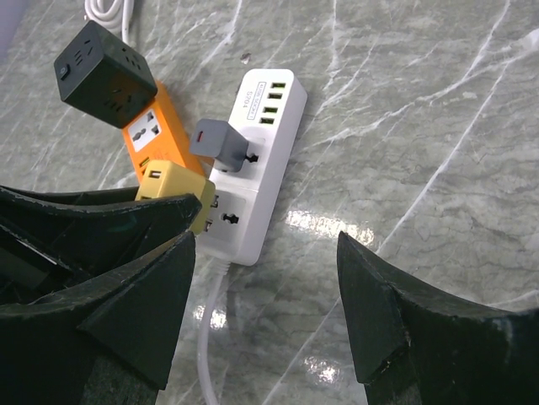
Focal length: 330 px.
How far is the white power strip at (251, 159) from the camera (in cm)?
26.0
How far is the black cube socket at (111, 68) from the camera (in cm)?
30.9
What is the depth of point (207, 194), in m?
0.234
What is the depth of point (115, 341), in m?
0.079
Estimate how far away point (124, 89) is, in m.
0.297
